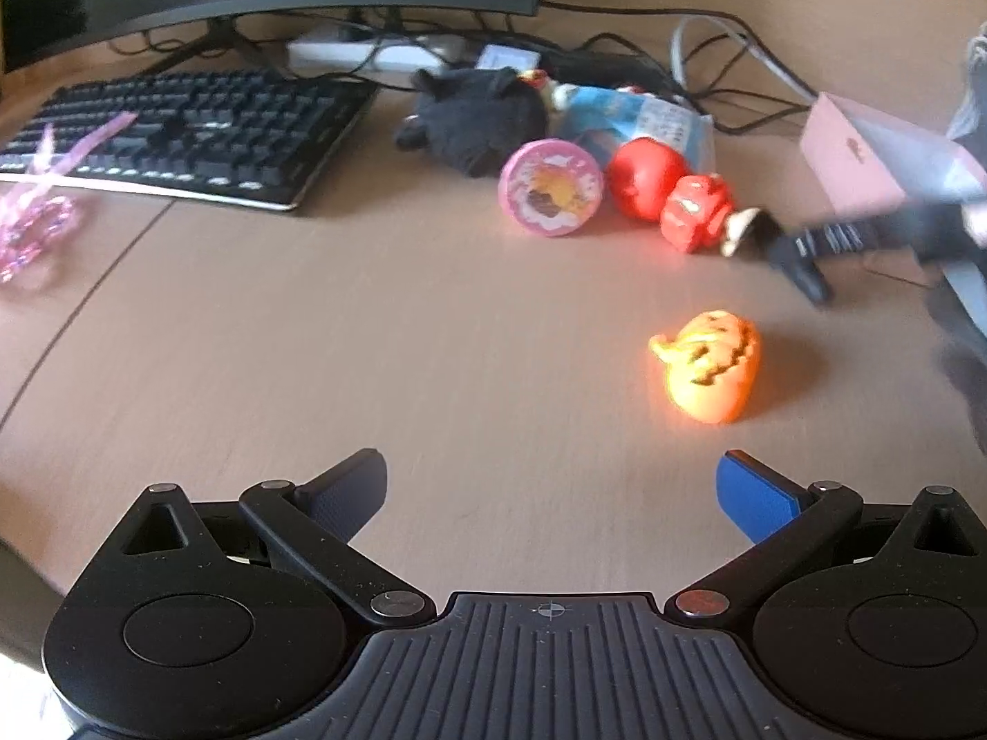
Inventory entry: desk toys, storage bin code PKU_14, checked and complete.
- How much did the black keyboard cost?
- I can't tell from the photo.
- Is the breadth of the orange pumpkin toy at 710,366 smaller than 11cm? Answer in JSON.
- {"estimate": true}
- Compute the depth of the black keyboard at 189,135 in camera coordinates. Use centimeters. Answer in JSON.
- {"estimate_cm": 28.4}
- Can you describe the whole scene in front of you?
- I see a wooden desk with a black keyboard at the upper left, below the edge of a monitor, and several small colourful items and a black plush toy near the back. A bright orange pumpkin-like toy sits on the open part of the desk, and a pink box and a blurry dark object are on the right. My gripper's two open fingers are at the bottom of the view.
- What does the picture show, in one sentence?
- It shows a wooden desk with a keyboard, cables and a cluster of small toys and trinkets, seen from above an open gripper.
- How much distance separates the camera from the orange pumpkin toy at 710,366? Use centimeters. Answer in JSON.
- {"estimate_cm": 21.7}
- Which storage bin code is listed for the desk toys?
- The desk toys are listed under storage bin code PKU_14.
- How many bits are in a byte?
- Eight bits.
